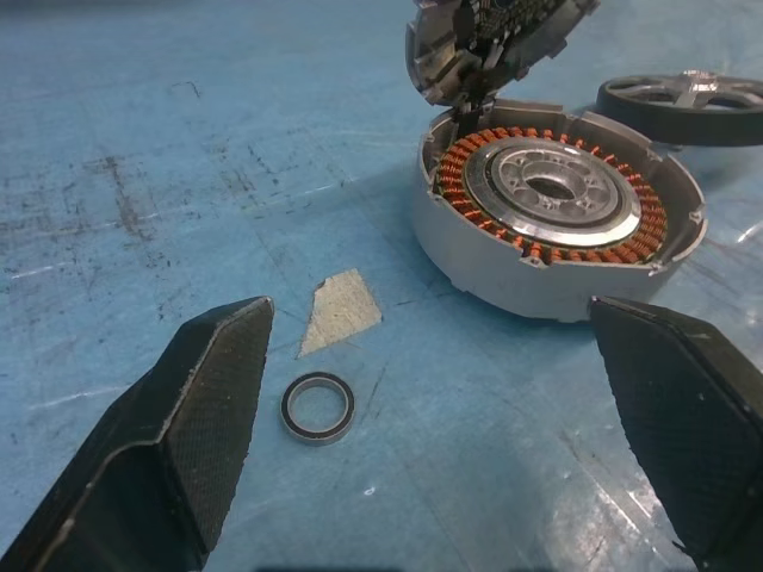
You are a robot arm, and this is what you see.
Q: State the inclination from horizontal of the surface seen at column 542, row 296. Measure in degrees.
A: 87
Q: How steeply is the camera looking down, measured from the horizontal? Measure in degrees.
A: 48
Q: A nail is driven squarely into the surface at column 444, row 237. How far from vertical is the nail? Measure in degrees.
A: 88
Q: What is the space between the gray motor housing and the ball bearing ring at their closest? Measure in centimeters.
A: 4.5
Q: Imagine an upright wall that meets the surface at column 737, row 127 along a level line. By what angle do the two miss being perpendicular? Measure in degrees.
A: 70
